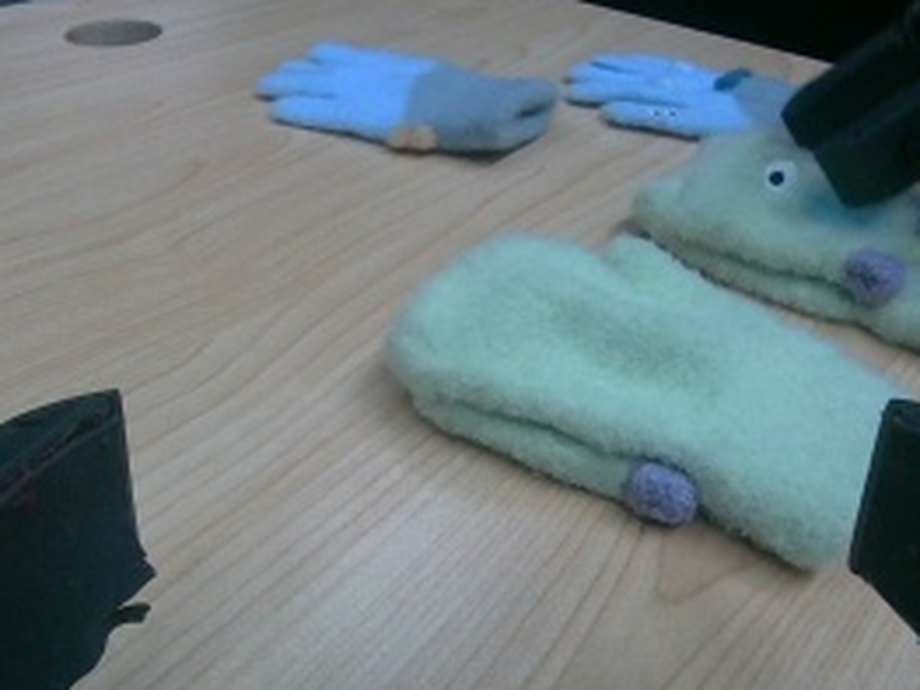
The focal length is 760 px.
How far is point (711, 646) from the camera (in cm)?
14.1
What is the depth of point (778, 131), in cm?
25.7
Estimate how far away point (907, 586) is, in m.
0.08
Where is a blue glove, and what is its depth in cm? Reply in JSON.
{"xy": [400, 99], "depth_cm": 31.1}
